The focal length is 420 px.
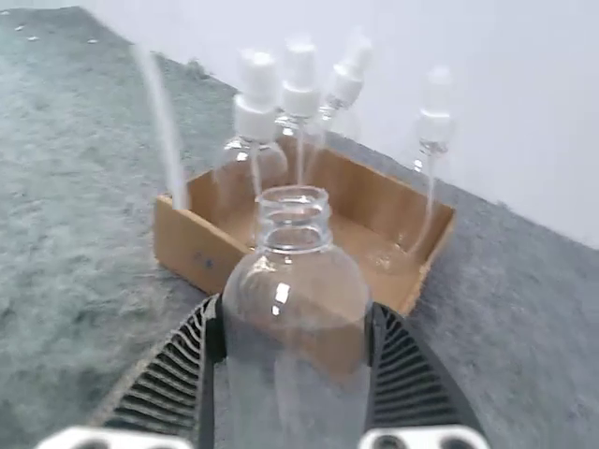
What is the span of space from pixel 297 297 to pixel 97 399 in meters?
0.152

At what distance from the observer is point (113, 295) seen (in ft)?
0.850

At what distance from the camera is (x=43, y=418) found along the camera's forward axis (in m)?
0.197

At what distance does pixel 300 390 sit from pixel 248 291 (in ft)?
0.106

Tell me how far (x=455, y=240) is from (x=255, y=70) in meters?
0.249

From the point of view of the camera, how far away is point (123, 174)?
1.160 ft

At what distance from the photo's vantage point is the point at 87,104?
0.430 meters

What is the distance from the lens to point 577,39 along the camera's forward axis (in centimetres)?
34.8

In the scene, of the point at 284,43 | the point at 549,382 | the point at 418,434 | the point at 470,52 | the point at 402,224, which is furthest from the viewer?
the point at 284,43

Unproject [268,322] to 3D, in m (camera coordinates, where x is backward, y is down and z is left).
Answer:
(-0.117, 0.027, 0.011)

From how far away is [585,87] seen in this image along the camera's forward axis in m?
0.361

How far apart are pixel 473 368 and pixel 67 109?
1.388ft

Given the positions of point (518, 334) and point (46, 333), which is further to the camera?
point (518, 334)

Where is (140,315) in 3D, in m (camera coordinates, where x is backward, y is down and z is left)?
(-0.252, 0.054, 0.100)

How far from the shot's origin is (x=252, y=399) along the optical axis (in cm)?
12.7

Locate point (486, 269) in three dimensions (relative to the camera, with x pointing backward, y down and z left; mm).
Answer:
(-354, 38, -148)

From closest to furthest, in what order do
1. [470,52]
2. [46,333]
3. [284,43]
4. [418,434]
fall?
[418,434] → [46,333] → [470,52] → [284,43]

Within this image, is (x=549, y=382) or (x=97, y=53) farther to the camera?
(x=97, y=53)

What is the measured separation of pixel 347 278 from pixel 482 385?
0.619 feet

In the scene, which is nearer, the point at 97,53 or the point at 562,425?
the point at 562,425

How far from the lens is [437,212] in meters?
0.319

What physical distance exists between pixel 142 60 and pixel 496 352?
1.684 feet

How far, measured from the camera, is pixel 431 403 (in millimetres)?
87
